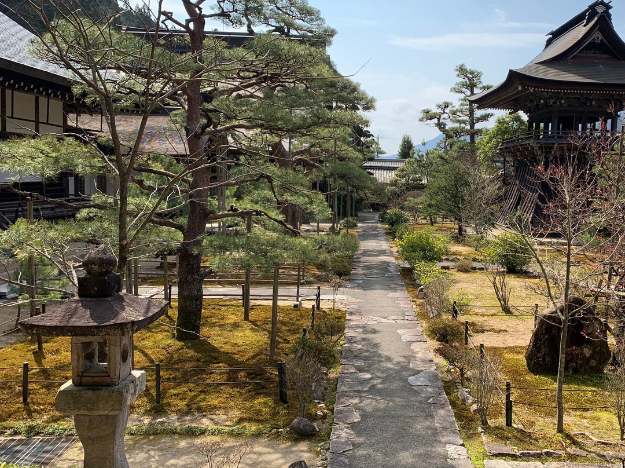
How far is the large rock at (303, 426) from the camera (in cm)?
717.6
